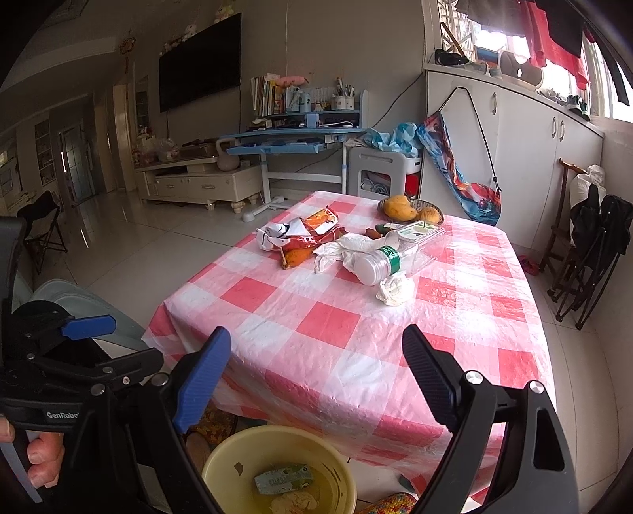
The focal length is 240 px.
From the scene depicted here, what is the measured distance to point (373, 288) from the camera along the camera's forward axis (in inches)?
12.18

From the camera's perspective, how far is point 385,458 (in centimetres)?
23.8

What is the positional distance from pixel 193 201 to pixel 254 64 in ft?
4.028

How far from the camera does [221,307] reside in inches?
10.87

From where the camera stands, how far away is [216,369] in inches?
3.56

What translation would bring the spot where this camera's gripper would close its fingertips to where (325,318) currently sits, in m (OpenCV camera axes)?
(0.009, 0.022, 0.138)

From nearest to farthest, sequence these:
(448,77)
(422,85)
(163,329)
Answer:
1. (163,329)
2. (448,77)
3. (422,85)

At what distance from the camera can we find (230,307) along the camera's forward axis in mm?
278

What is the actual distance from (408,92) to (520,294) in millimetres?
1386

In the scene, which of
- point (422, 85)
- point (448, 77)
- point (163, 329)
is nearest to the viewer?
point (163, 329)

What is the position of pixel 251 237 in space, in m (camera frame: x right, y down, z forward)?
(-0.116, -0.052, 0.426)

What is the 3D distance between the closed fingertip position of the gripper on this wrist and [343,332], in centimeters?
12.8

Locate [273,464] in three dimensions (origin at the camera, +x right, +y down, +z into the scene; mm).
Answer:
(-90, 423, 384)

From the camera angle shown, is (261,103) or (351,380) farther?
(261,103)

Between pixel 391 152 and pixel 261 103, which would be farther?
pixel 261 103

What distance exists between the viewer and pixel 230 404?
372mm

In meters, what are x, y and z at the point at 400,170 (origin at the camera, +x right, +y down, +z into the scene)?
(0.430, -0.488, 1.124)

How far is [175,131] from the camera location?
197.7 cm

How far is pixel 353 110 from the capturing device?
1.216 m

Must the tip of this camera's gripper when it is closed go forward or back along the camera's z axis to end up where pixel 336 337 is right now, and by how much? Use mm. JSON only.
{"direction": "forward", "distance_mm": 114}

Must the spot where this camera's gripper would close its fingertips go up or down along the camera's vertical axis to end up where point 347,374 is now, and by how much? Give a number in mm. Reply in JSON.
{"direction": "down", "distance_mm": 62}

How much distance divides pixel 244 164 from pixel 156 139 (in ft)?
4.476

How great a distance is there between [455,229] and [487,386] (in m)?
0.478

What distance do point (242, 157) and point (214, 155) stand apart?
0.226 metres

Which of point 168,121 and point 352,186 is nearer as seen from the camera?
point 352,186

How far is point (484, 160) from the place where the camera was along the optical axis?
3.121 ft

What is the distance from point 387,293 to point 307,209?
12.17 inches
